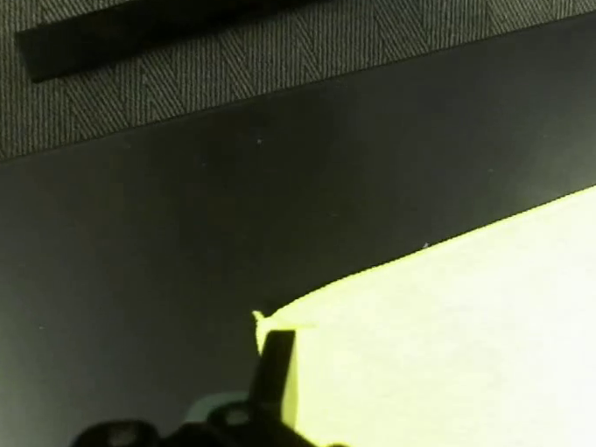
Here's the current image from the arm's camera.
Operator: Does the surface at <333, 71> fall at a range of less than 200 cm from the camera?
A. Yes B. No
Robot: A.
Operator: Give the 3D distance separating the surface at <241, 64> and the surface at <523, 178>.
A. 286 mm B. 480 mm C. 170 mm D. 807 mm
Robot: D.
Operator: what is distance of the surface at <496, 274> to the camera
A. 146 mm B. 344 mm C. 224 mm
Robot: B.
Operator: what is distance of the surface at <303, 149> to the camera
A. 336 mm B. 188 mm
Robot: A.
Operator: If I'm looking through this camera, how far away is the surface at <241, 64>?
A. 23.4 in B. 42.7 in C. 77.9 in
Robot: B.
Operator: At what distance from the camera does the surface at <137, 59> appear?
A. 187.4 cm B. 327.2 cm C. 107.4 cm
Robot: C.
